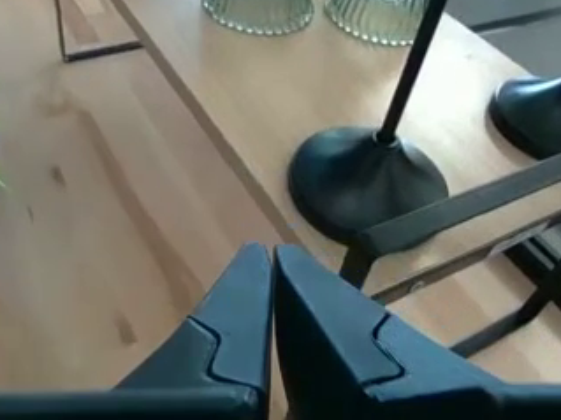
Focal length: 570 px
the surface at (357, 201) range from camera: 22.8cm
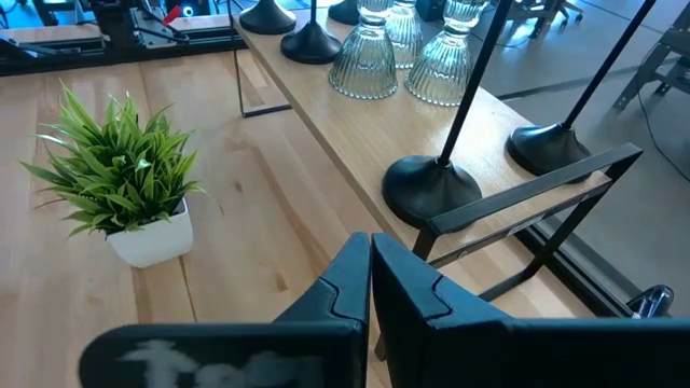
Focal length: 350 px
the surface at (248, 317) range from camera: 31.7cm
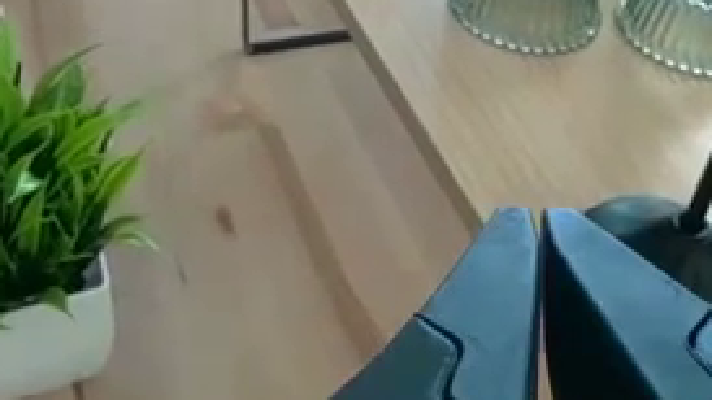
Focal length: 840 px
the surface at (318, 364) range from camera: 40.6cm
